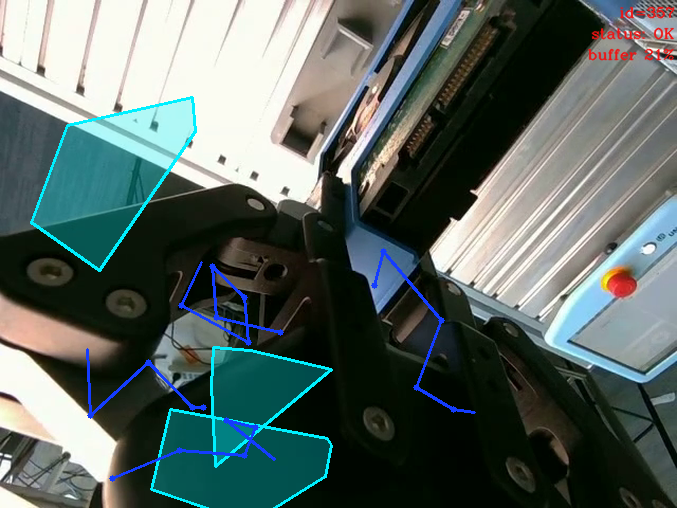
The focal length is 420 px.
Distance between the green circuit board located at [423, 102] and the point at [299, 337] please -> 7.9 centimetres
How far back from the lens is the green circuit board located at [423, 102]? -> 12.2 centimetres
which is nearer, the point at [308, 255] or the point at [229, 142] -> the point at [308, 255]
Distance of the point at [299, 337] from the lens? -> 8.3 centimetres
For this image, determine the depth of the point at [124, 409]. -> 6.5 centimetres
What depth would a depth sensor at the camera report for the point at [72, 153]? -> 127.1 centimetres
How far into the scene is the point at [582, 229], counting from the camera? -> 51.8 centimetres
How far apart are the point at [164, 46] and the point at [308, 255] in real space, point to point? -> 40.5 centimetres
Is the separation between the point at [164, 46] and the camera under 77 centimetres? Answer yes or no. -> yes
